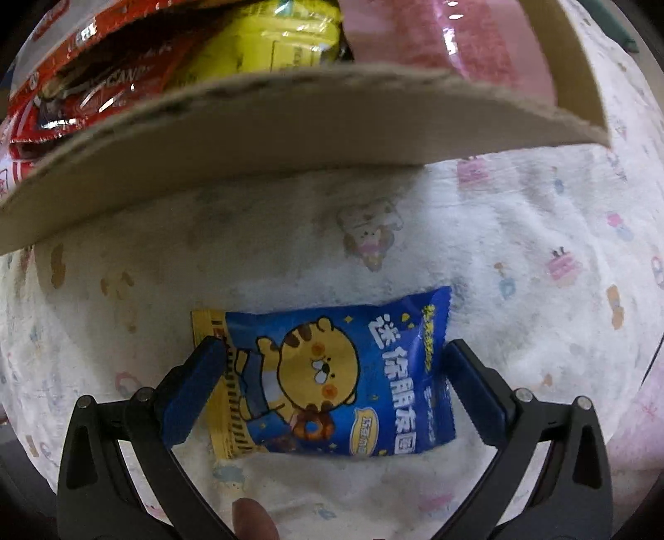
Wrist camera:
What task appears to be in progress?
Picking up or placing a small packet

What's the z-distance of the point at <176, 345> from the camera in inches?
The distance from the camera to the point at <176, 345> comes out to 4 inches.

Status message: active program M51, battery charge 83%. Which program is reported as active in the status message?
Program M51

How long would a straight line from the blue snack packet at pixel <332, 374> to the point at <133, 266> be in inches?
The actual distance between the blue snack packet at pixel <332, 374> and the point at <133, 266> is close to 4 inches.

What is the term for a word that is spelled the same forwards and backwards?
Such a word is called a palindrome.

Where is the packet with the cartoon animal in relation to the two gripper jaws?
It is between the two gripper jaws.

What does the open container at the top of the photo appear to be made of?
It appears to be made of brown cardboard.

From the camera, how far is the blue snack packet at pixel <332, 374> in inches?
Measured from the camera, the blue snack packet at pixel <332, 374> is 4 inches away.

